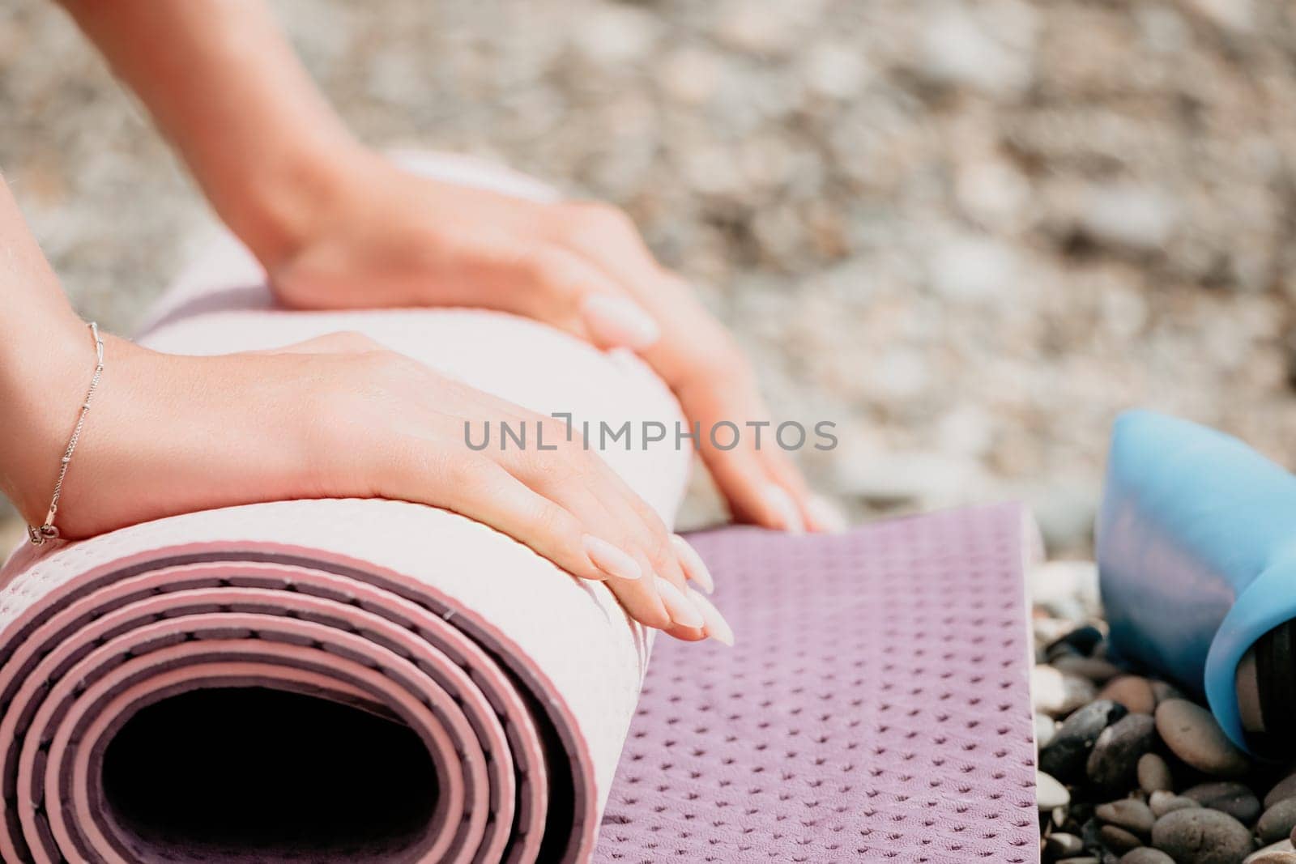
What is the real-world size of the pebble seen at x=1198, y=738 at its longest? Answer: I'd guess 3 cm.
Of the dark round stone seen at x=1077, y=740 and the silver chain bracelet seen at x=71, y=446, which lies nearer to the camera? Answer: The silver chain bracelet is in front.
